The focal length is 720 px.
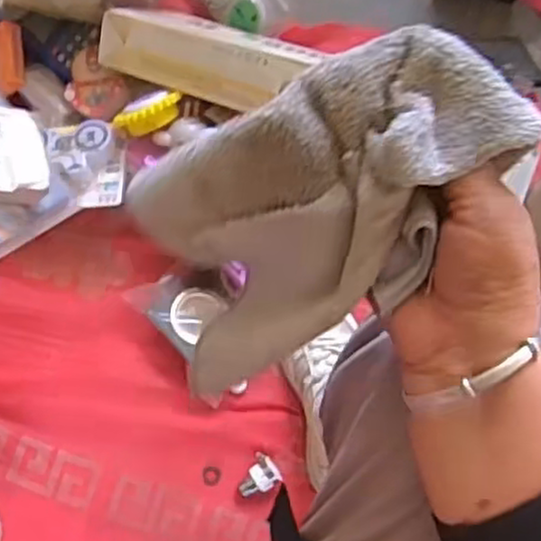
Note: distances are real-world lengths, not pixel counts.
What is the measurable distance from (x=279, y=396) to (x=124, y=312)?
20.1cm

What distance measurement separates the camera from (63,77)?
2.782 ft

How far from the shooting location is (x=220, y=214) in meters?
0.357

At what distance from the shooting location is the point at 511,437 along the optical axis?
31.6 centimetres

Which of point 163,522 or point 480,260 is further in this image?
point 163,522

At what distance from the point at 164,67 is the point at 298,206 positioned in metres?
0.481

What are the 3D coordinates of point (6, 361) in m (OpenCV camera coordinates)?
(-0.297, 0.102, 0.774)

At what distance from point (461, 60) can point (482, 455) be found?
0.167 meters

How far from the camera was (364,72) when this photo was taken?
32.4 centimetres

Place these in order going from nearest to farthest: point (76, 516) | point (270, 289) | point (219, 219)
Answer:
point (219, 219), point (270, 289), point (76, 516)

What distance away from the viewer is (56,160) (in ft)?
2.500

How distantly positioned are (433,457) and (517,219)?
4.37 inches

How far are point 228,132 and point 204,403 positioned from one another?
52.7cm

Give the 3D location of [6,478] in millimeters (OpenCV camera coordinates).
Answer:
(-289, 227, 742)

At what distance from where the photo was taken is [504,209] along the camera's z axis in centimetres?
31.9

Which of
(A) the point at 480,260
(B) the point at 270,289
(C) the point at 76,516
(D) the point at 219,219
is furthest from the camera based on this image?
(C) the point at 76,516

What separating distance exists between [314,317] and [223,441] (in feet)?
1.580

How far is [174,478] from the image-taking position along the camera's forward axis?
783mm

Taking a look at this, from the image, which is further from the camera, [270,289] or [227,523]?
[227,523]

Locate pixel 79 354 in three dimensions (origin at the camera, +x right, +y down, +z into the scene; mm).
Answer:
(-219, 96, 797)

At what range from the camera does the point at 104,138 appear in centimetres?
76.9

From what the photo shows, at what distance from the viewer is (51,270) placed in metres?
0.804
